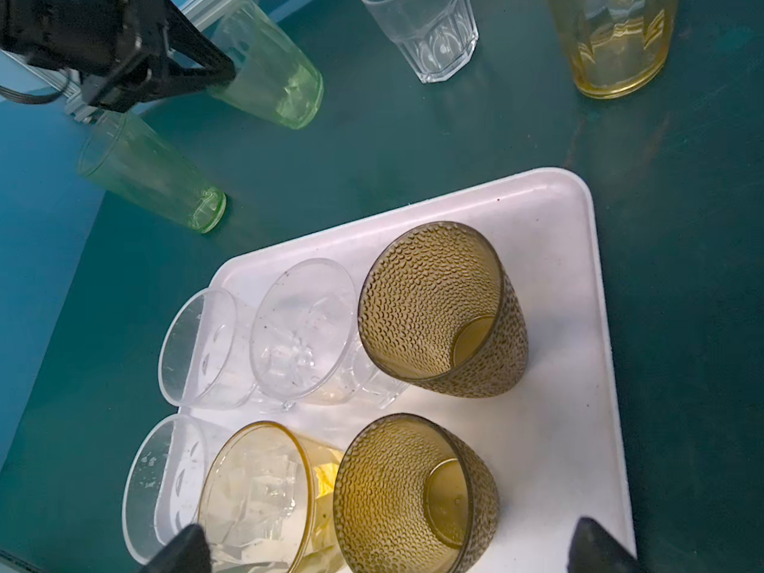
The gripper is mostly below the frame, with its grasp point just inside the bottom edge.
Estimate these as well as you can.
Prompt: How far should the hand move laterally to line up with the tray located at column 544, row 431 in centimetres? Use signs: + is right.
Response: 9.8

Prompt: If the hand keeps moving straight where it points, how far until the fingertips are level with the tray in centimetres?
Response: 12.6

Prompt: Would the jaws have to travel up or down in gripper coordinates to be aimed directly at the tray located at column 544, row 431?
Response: down

